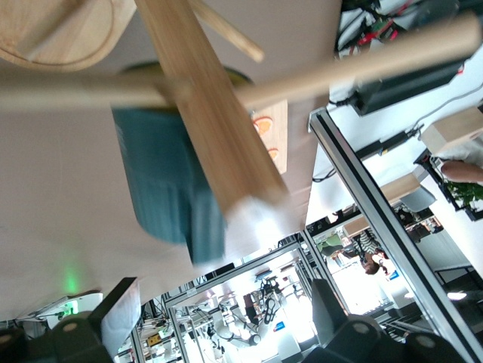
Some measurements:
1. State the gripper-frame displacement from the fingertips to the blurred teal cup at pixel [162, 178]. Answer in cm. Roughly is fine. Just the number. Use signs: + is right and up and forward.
[-3, +7, -2]
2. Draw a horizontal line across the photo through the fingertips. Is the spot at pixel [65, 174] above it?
yes
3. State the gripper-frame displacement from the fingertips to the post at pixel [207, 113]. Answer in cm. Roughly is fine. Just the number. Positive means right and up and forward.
[+0, +9, -5]
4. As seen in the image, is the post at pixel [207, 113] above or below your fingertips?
above
